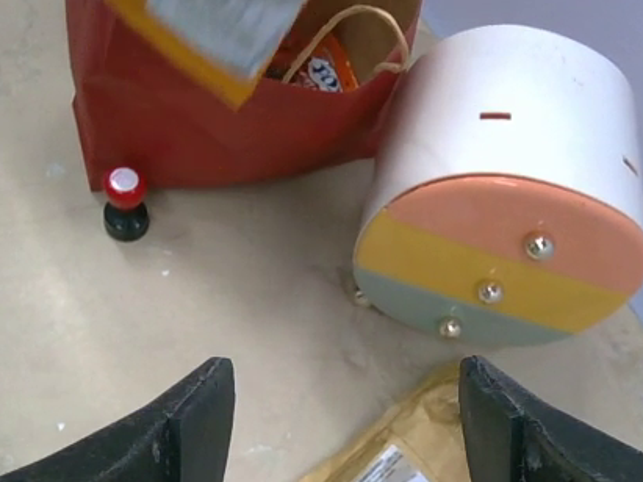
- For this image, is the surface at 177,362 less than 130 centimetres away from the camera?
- Yes.
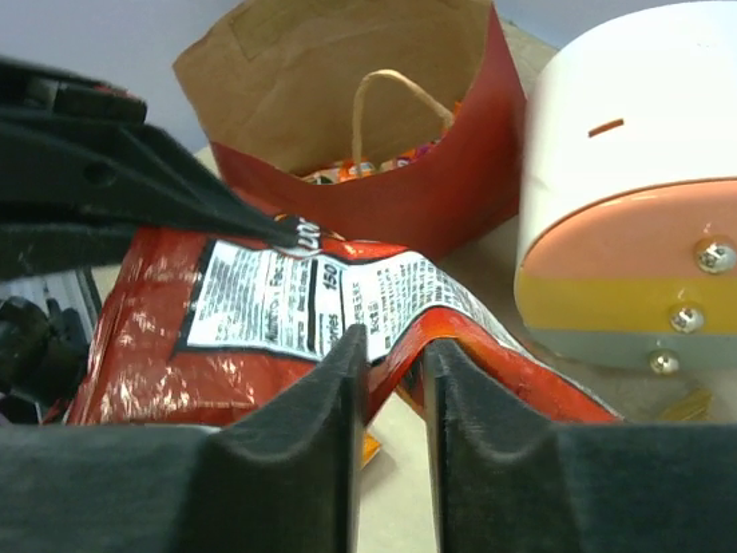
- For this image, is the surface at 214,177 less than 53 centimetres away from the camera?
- Yes.
